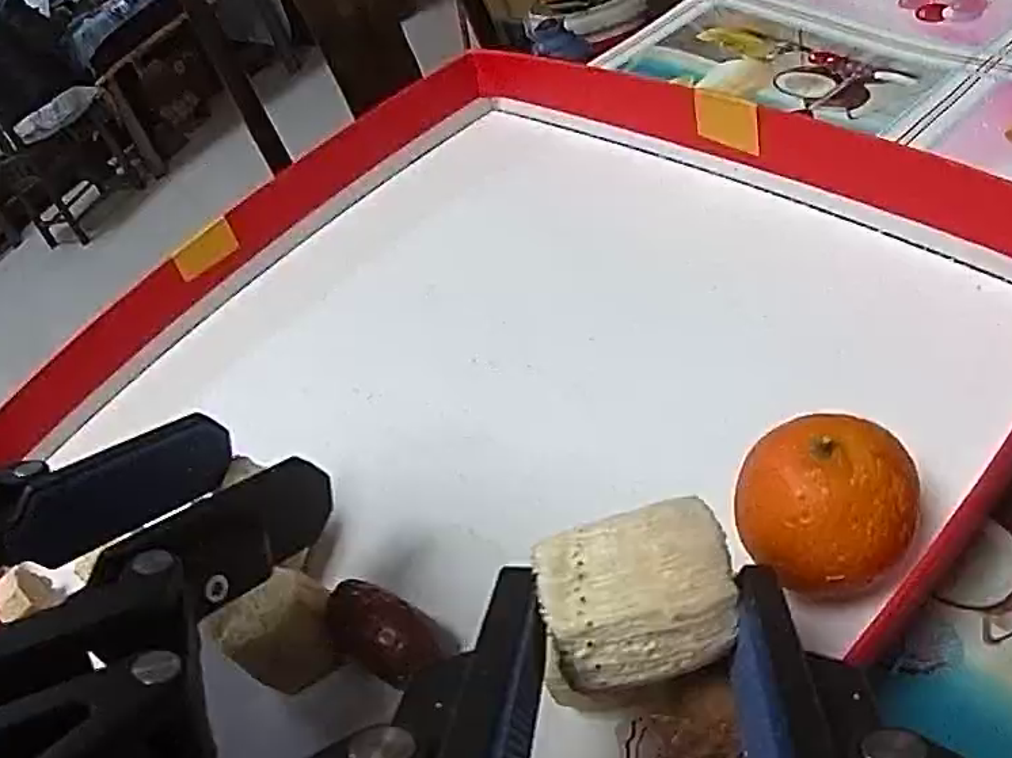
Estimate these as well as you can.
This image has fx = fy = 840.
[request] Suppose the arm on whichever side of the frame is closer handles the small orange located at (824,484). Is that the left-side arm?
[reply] no
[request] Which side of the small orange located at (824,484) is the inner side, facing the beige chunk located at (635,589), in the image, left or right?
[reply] left
